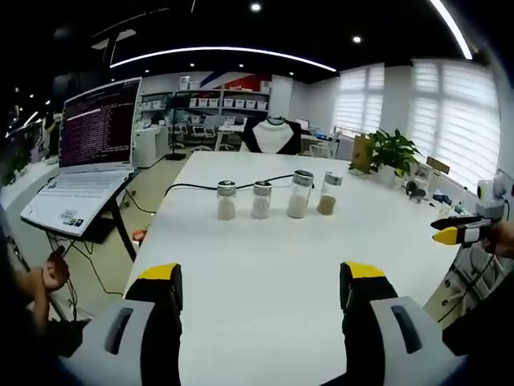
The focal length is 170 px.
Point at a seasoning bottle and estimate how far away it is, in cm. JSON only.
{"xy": [302, 178], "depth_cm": 41.0}
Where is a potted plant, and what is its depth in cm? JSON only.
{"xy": [393, 152], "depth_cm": 76.6}
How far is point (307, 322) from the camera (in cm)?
18.7
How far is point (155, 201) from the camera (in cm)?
174.0
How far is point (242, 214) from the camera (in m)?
0.445
